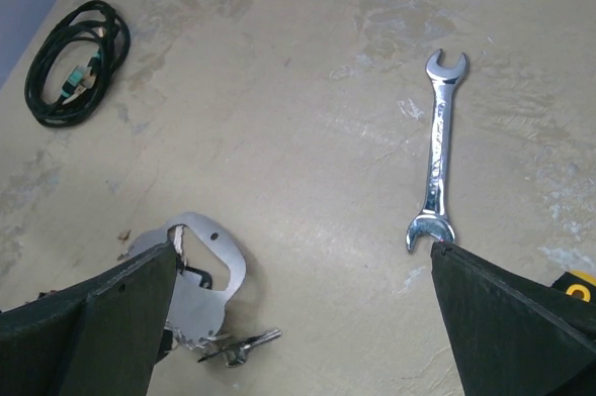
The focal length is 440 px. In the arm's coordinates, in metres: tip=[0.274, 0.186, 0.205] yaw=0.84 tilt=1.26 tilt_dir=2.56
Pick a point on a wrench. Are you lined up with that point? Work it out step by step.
Wrench: pixel (431, 223)
Spot straight below the gripper: (421, 295)
Gap right in the image ≈ 0.013 m
Gap up in the image ≈ 0.049 m
Image right, in the arm's axes = (cos(yaw), sin(yaw)) = (cos(0.84), sin(0.84)) = (0.667, 0.745)
Image up, in the arm's axes = (-sin(yaw), cos(yaw)) = (-0.745, 0.667)
Move = gap right · image right + gap up · image up = 0.013 · (0.667, 0.745) + 0.049 · (-0.745, 0.667) = (-0.028, 0.042) m
New position = tip + move = (0.274, 0.186) + (-0.028, 0.042) = (0.246, 0.228) m
Distance to move = √((-0.028)² + 0.042²) = 0.050 m
Lined up (within 0.02 m)? 0.050 ≥ 0.02, so no
